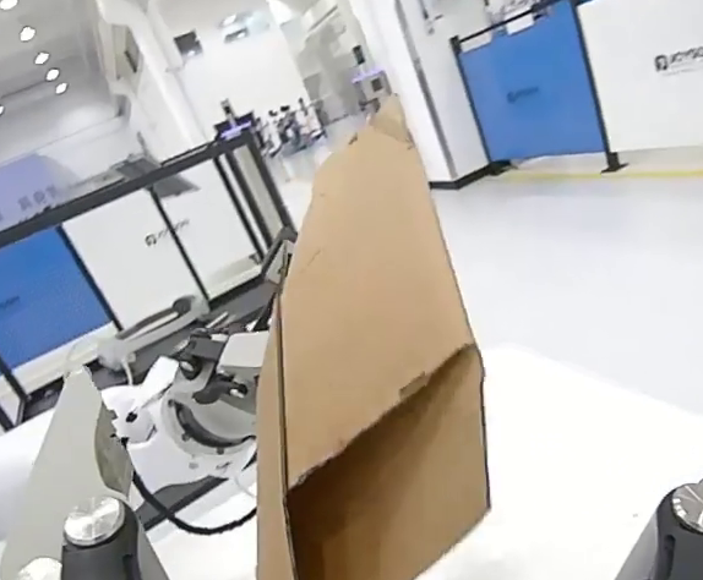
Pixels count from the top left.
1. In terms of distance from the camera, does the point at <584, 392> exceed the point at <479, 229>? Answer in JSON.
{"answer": false}
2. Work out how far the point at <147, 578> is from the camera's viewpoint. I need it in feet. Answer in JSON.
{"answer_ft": 0.3}
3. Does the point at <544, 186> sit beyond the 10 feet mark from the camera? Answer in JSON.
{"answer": true}
